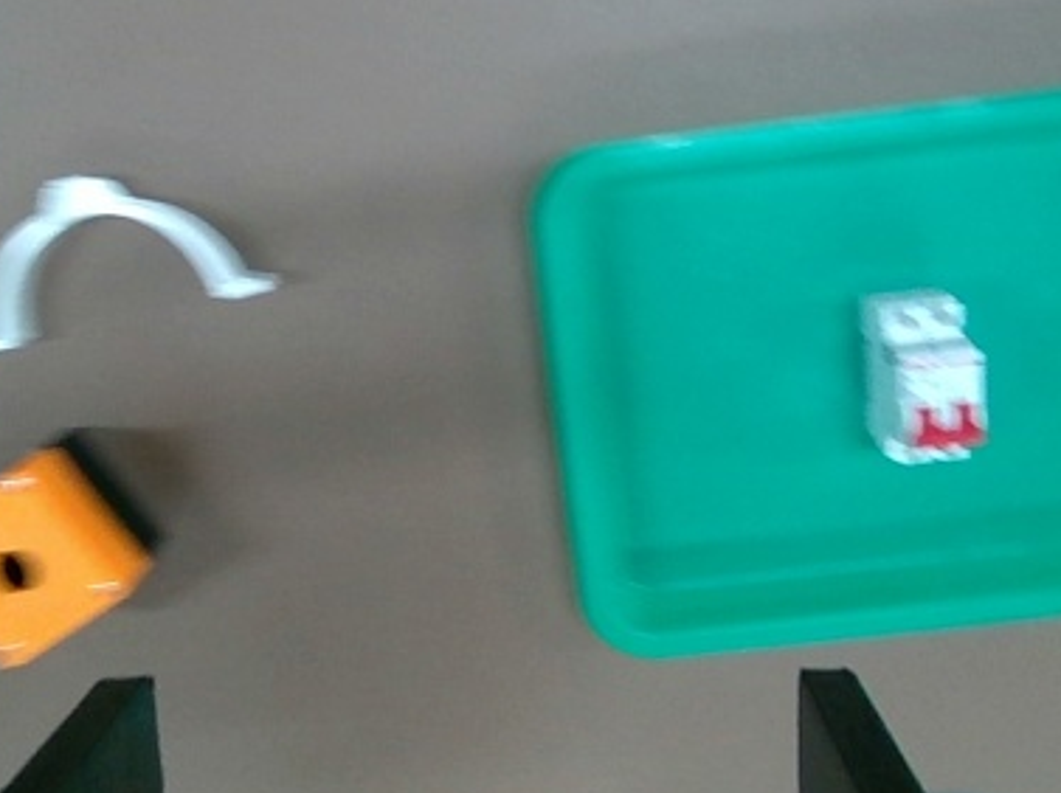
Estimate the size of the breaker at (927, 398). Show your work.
Real span ≈ 8.0 cm
Edges: (921, 290), (931, 461)
Span in the image = sqrt((931 - 921)^2 + (461 - 290)^2) = 171 px
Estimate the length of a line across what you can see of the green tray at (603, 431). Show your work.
Real span ≈ 26.5 cm
Edges: (881, 111), (941, 628)
Span in the image = sqrt((941 - 881)^2 + (628 - 111)^2) = 520 px
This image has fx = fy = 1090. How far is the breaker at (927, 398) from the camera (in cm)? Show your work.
Depth = focal length * real span / span in the image = 1090 * 8.0 / 171 = 51.0 cm
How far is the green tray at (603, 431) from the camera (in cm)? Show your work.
Depth = focal length * real span / span in the image = 1090 * 26.5 / 520 = 55.5 cm
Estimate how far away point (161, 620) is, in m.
0.584
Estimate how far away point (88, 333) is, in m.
0.549
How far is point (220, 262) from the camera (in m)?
0.530
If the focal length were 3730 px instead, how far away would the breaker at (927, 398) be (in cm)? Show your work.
Depth = focal length * real span / span in the image = 3730 * 8.0 / 171 = 174.5 cm
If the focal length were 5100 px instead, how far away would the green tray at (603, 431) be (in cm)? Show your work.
Depth = focal length * real span / span in the image = 5100 * 26.5 / 520 = 259.9 cm
